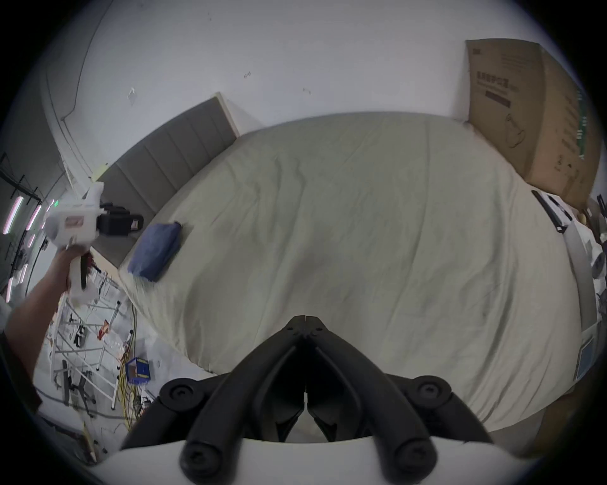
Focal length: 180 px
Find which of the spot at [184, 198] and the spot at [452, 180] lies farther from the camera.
The spot at [184, 198] sits farther back.
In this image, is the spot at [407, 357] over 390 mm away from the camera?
no
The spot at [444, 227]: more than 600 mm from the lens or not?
no
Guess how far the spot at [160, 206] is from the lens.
Estimated at 701 mm.
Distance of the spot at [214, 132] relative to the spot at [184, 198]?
My estimate is 575 mm.
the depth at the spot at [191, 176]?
It's about 837 mm away.
